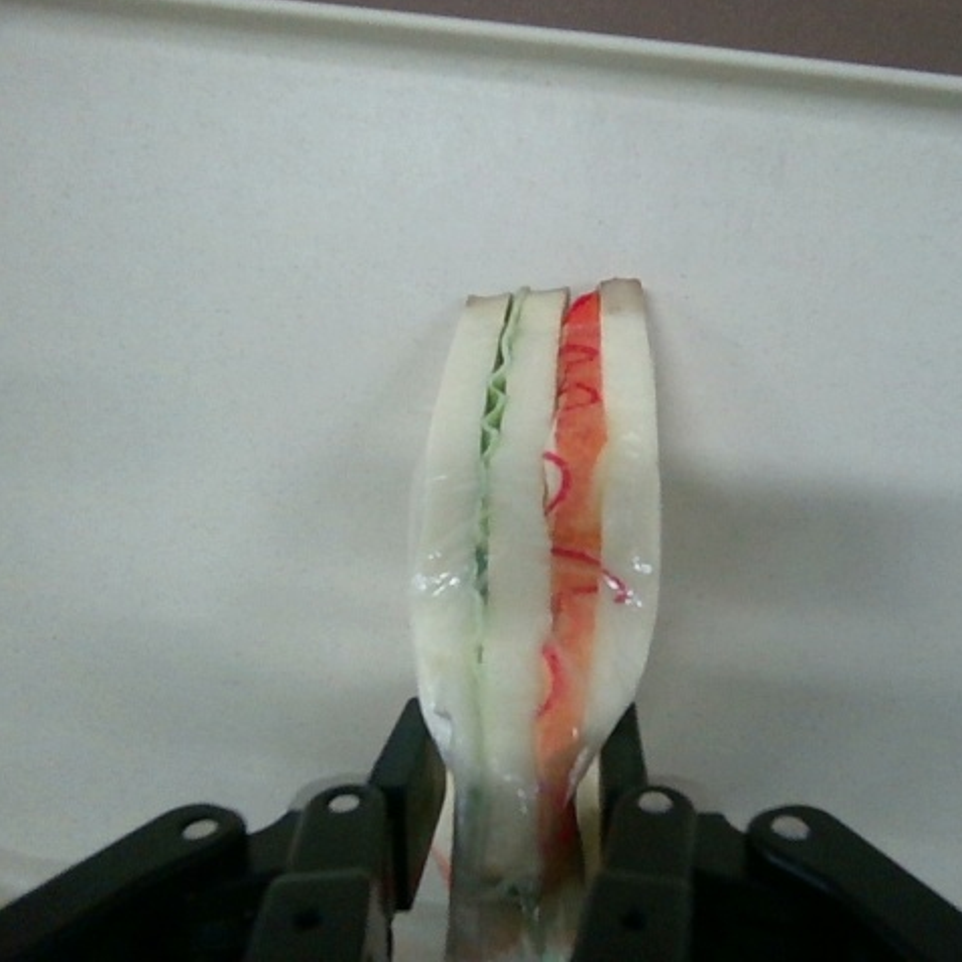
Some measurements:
State the up/down offset of the sandwich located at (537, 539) from the gripper's pointing line in the gripper frame.
Answer:
4.7 centimetres up
The tray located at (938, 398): nearer than 7.5 centimetres to the end effector's fingertips?
Answer:
No
Relative to the gripper, how far over to the left or right is the sandwich?
Answer:
0.4 centimetres to the right
